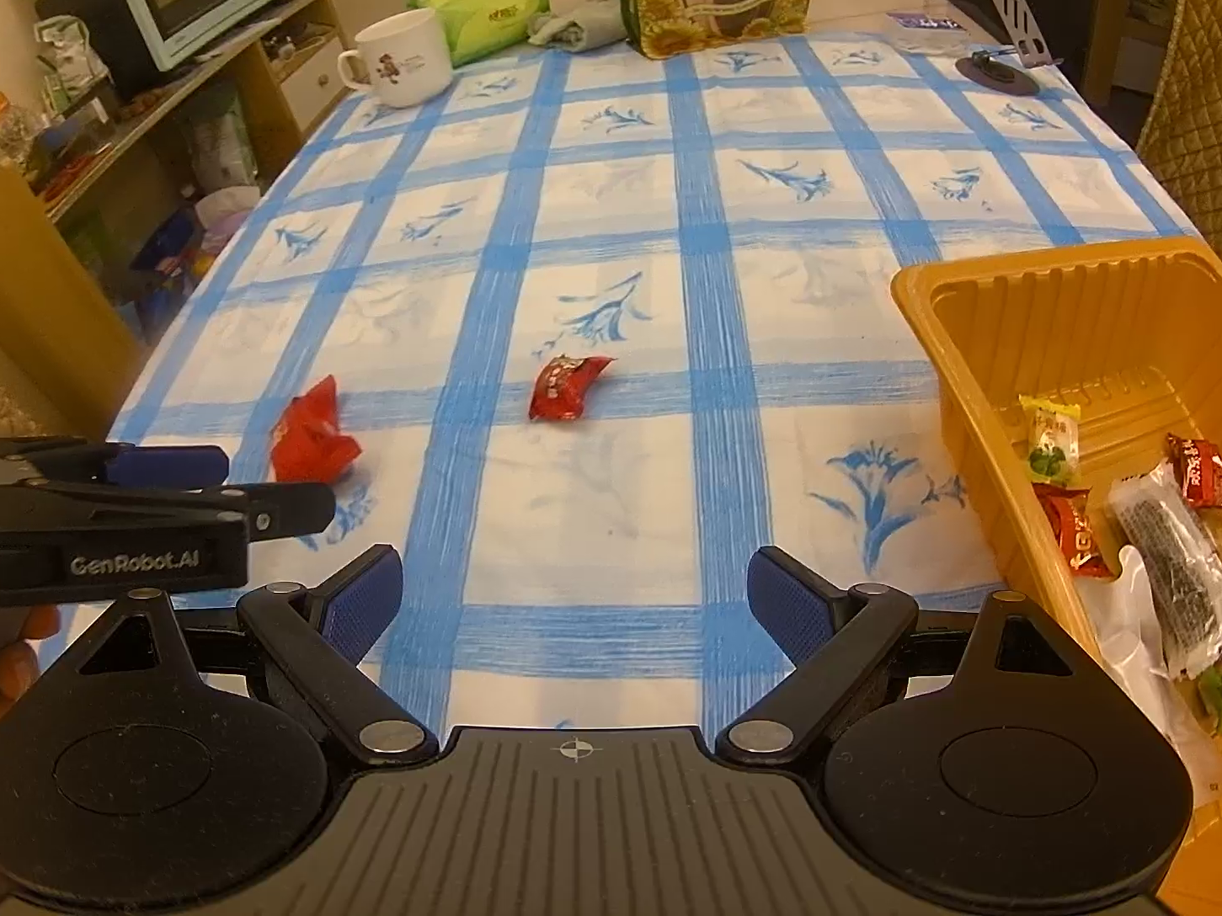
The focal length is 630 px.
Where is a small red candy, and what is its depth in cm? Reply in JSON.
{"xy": [565, 386], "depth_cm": 26.9}
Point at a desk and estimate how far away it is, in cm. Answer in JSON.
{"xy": [746, 226], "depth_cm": 34.0}
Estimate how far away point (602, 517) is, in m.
0.243
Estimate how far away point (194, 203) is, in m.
1.136
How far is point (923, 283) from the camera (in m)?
0.199
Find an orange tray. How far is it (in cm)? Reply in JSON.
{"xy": [999, 302], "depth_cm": 20.4}
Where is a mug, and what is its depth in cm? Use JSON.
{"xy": [401, 60], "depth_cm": 50.9}
